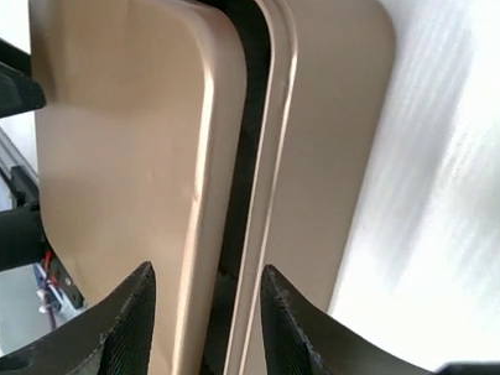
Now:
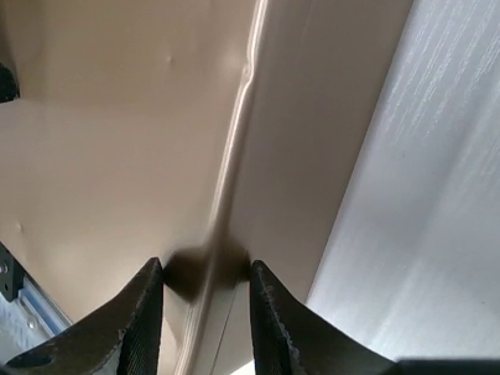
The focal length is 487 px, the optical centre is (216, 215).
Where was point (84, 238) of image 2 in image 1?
hidden
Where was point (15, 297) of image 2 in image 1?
[81, 306]
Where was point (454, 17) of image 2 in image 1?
[393, 135]
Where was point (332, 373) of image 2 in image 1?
on the gripper
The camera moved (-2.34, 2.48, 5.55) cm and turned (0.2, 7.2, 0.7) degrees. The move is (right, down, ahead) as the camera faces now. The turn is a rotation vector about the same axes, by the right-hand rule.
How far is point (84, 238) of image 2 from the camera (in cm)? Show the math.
Match in image 1: hidden, so can't triangulate
Depth by eye ≈ 17.9 cm
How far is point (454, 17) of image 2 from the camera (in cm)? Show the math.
Match in image 1: (393, 135)
Lens distortion: small
Without the rotation = (393, 135) rotated by (-0.2, -7.2, -0.7) degrees = (325, 138)
Shift in x = 325 - 454 = -129 px
Pixels from centre = 325 - 216 = 109 px
Depth = (focal length * move right - pixels from centre * move ahead) / shift = (487 * (-2.34) - 109 * 5.55) / (-129) = (-1139.58 - 604.95) / (-129) = -1744.53 / (-129) = 13.5 cm
